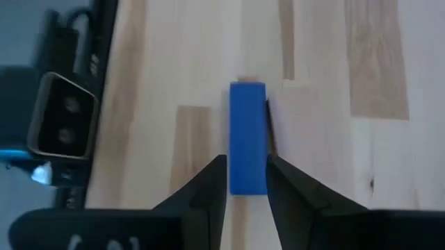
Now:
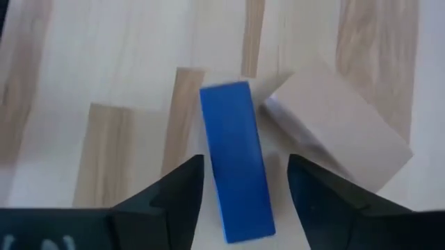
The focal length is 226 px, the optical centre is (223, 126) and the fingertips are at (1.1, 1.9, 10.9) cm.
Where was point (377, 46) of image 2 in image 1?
[376, 55]
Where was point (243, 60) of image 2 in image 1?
[284, 68]
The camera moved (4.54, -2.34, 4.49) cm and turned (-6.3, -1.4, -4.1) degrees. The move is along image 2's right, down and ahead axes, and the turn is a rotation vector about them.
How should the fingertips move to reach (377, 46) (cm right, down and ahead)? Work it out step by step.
Match in image 1: (376, 55)
Lens distortion: small
Corrected for the turn = (376, 55) rotated by (6.3, 1.4, 4.1) degrees = (396, 37)
Parallax in x = 396 - 377 = 19 px
Pixels from centre = 396 - 223 = 173 px
Depth = (focal length * move right - pixels from centre * move ahead) / parallax = (226 * 4.54 - 173 * 4.49) / 19 = (1026.04 - 776.77) / 19 = 249.27 / 19 = 13.1 cm
Right of the camera = (x - centre x) * depth / focal length = (377 - 223) * 13.1 / 226 = 8.9 cm
Down from the camera = (y - centre y) * depth / focal length = (46 - 126) * 13.1 / 226 = -4.6 cm
Offset = (right, down, depth) - fingertips = (8.9, -4.6, 13.1) - (1.1, 1.9, 10.9) = (7.8, -6.5, 2.2) cm
If I closed now, would that point be between the fingertips? no
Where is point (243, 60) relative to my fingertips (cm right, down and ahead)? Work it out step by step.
Match in image 1: (284, 68)
Lens distortion: small
Corrected for the turn = (284, 68) rotated by (6.3, 1.4, 4.1) degrees = (297, 45)
Parallax in x = 297 - 243 = 54 px
Pixels from centre = 297 - 223 = 74 px
Depth = (focal length * move right - pixels from centre * move ahead) / parallax = (226 * 4.54 - 74 * 4.49) / 54 = (1026.04 - 332.26) / 54 = 693.78 / 54 = 12.8 cm
Right of the camera = (x - centre x) * depth / focal length = (243 - 223) * 12.8 / 226 = 1.1 cm
Down from the camera = (y - centre y) * depth / focal length = (60 - 126) * 12.8 / 226 = -3.7 cm
Offset = (right, down, depth) - fingertips = (1.1, -3.7, 12.8) - (1.1, 1.9, 10.9) = (0.0, -5.6, 1.9) cm
If I closed now, would that point be between the fingertips? no
